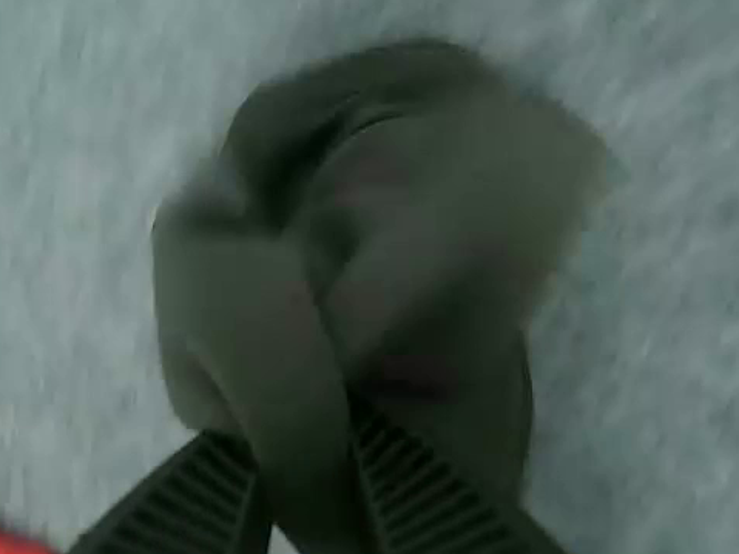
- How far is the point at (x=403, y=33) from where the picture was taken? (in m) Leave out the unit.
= 0.297
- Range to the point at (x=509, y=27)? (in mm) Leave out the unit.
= 289
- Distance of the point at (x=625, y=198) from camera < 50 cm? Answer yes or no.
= Yes
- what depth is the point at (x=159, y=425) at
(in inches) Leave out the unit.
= 11.9
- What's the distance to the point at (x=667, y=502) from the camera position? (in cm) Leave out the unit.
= 26.5
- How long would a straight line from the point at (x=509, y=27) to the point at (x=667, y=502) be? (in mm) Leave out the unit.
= 197
